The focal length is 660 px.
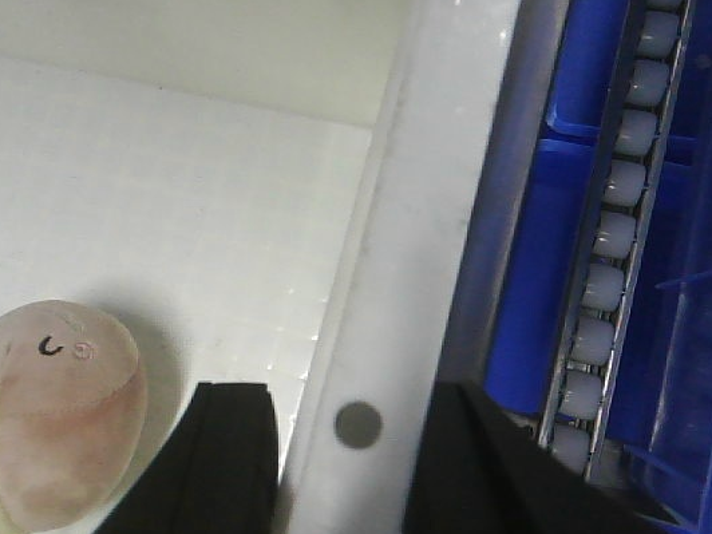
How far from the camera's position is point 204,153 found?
0.342m

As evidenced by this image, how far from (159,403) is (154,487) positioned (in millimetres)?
245

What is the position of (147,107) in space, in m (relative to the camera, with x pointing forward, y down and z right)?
(0.349, -0.086, -0.112)

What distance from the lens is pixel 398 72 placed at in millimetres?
115

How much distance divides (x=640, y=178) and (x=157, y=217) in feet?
1.003

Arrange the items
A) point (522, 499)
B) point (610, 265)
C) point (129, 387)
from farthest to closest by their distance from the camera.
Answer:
point (610, 265)
point (129, 387)
point (522, 499)

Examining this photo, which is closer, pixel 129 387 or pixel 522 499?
pixel 522 499

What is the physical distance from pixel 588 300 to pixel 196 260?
252mm

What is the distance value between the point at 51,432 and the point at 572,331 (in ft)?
1.044

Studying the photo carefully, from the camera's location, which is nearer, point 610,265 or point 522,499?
point 522,499

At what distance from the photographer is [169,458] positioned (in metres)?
0.089

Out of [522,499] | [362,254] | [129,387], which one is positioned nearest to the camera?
[522,499]

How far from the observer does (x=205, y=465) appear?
0.088 meters

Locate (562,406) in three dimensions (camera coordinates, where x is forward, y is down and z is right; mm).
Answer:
(420, 87, 129)

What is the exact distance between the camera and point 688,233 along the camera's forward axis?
416 mm

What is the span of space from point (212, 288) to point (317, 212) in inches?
2.60

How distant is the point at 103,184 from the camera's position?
34.6 centimetres

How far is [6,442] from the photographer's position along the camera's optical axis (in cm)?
23.3

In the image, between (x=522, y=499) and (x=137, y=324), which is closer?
(x=522, y=499)

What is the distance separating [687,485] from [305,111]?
0.262 metres

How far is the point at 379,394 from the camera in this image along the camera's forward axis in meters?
0.100

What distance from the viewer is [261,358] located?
1.052 ft

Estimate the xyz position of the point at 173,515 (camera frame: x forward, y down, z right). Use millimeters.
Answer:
(77, 29, -21)
